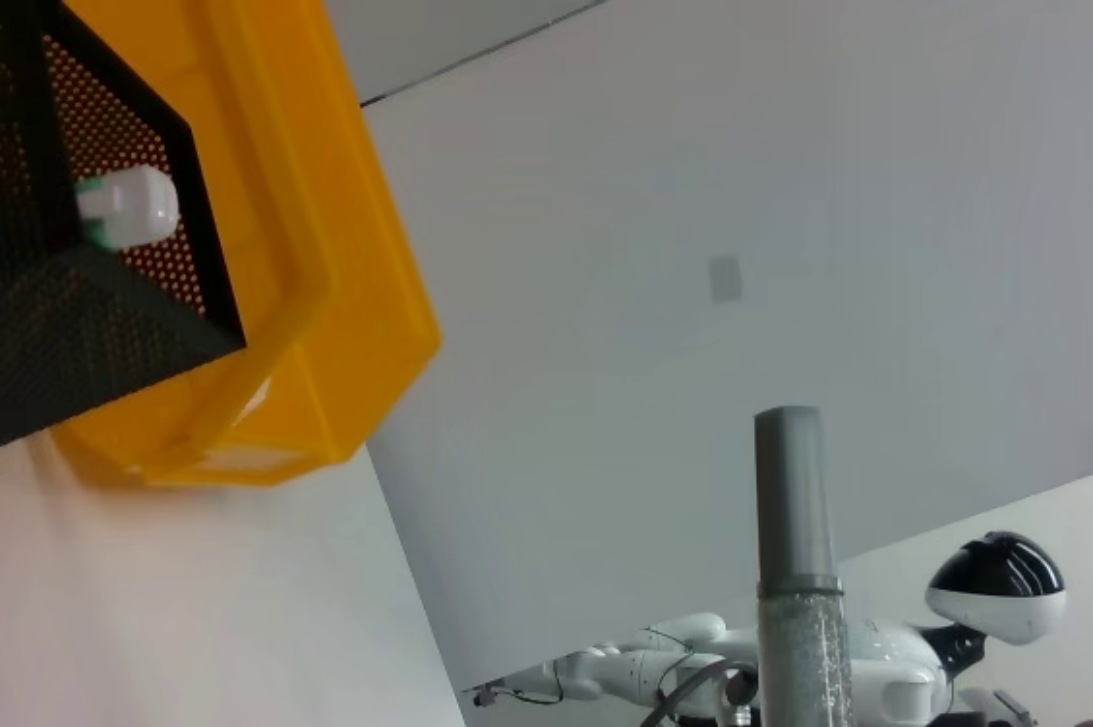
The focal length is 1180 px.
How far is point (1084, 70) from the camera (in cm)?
74.8
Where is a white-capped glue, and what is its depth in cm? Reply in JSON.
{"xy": [128, 207], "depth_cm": 24.7}
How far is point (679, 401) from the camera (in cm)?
79.5
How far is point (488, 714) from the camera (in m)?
2.553
